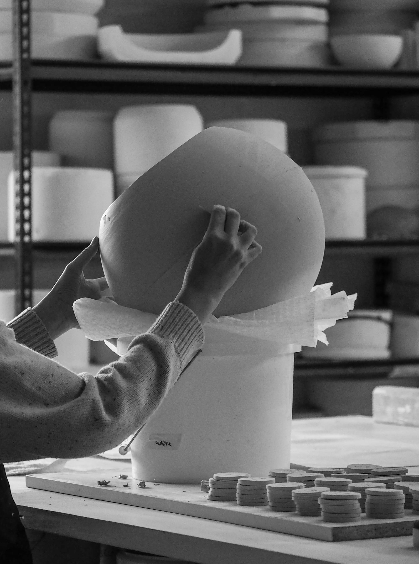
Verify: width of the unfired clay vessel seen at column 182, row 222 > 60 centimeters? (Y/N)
N
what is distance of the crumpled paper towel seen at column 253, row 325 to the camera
approx. 200.7 centimeters
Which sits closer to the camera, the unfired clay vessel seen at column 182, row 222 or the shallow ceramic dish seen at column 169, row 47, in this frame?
the unfired clay vessel
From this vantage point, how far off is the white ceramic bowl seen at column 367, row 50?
approx. 378.8 centimeters
